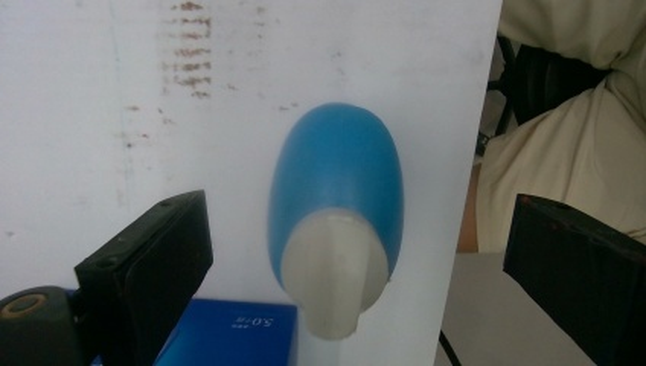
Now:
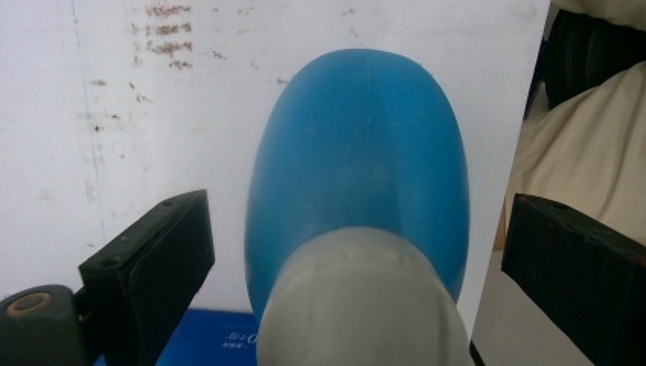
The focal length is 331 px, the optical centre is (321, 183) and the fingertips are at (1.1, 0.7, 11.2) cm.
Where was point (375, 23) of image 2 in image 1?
[357, 64]
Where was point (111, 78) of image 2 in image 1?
[144, 105]
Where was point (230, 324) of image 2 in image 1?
[236, 310]
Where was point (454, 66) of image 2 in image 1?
[420, 97]
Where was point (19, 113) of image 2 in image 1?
[65, 132]
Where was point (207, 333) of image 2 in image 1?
[217, 317]
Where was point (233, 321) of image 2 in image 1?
[239, 308]
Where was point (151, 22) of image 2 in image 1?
[178, 60]
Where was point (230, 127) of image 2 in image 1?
[240, 145]
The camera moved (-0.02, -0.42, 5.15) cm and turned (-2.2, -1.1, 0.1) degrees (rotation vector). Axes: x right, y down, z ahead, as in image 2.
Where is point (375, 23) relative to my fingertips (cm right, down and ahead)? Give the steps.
Same point in image 1: (357, 64)
Lens distortion: small
Corrected for the turn = (357, 64) rotated by (2.2, 1.1, -0.1) degrees = (364, 49)
Disparity in y = 49 - 23 = 26 px
Pixels from centre = 49 - 183 = -134 px
Depth = (focal length * move down - pixels from centre * move ahead) / disparity = (331 * (-0.42) - (-134) * 5.15) / 26 = (-139.02 - (-690.1)) / 26 = 551.08 / 26 = 21.2 cm
Right of the camera = (x - centre x) * depth / focal length = (375 - 321) * 21.2 / 331 = 3.5 cm
Down from the camera = (y - centre y) * depth / focal length = (23 - 183) * 21.2 / 331 = -10.2 cm
Offset = (right, down, depth) - fingertips = (3.5, -10.2, 21.2) - (1.1, 0.7, 11.2) = (2.4, -10.9, 10.0) cm
Between the fingers? no
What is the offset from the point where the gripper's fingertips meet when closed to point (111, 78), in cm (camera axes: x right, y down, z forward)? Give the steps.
Same point in image 1: (144, 105)
Lens distortion: small
Corrected for the turn = (144, 105) rotated by (2.2, 1.1, -0.1) degrees = (150, 93)
Disparity in x = 150 - 111 = 39 px
Pixels from centre = 150 - 321 = -171 px
Depth = (focal length * move right - pixels from centre * move ahead) / disparity = (331 * (-0.02) - (-171) * 5.15) / 39 = (-6.62 - (-880.65)) / 39 = 874.03 / 39 = 22.4 cm
Right of the camera: about -14.4 cm
Down from the camera: about -7.2 cm
Offset = (right, down, depth) - fingertips = (-14.4, -7.2, 22.4) - (1.1, 0.7, 11.2) = (-15.5, -7.9, 11.2) cm
Between the fingers? no
